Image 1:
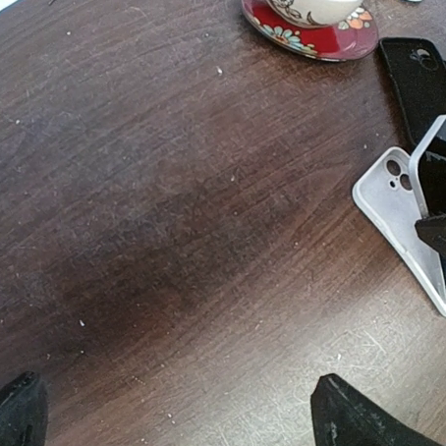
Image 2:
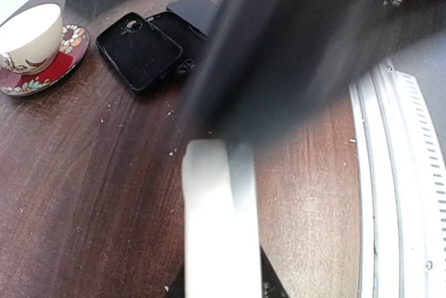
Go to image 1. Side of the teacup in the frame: right.
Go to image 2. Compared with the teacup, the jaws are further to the right in the image.
